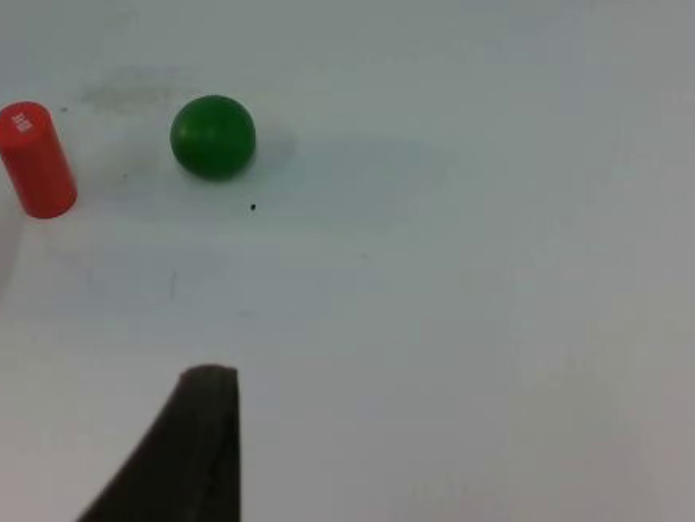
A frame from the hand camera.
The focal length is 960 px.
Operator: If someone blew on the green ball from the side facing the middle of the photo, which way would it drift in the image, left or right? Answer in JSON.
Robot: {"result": "left"}
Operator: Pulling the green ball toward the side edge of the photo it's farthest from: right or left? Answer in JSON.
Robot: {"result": "right"}
